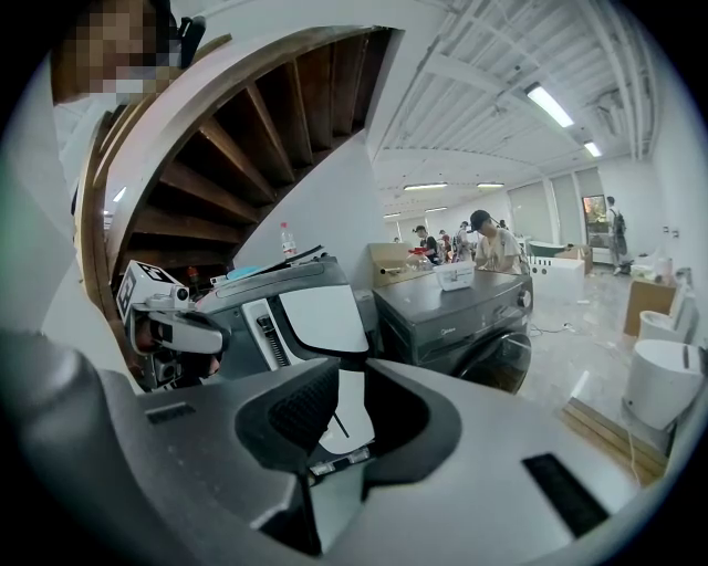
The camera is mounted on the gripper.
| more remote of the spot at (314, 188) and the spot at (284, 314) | spot at (314, 188) |
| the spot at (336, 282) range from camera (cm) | 57.2 |
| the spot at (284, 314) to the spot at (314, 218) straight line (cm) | 142.2 |
